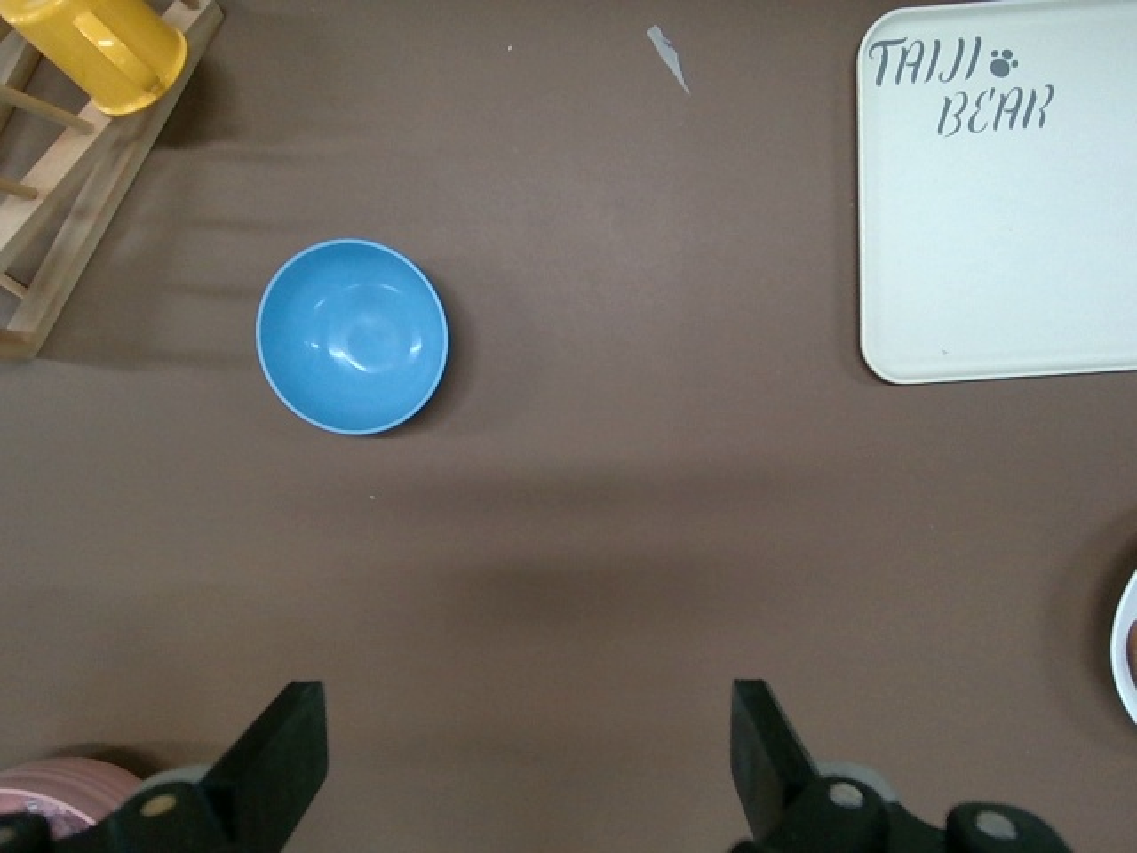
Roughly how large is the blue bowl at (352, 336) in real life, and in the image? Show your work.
Physical span ≈ 13.6 cm
Opposite edges: (353, 240), (353, 434)
Apparent span = 434 - 240 = 194 px
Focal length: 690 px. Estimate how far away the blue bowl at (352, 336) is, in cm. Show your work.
Depth = focal length * physical span / apparent span = 690 * 13.6 / 194 = 48.4 cm
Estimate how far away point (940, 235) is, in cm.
50.7
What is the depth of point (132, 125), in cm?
48.5
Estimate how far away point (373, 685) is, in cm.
56.2
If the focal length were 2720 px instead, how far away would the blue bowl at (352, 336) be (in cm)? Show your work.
Depth = focal length * physical span / apparent span = 2720 * 13.6 / 194 = 190.7 cm
